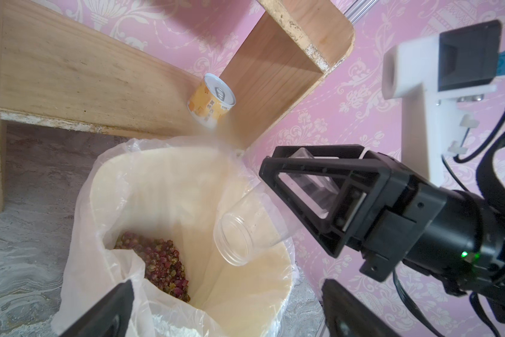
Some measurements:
Does reaching the thin plastic liner mean moving the hand left or right? -> Left.
how much further does the gripper need to advance to be level with the thin plastic liner -> Approx. 7.0 inches.
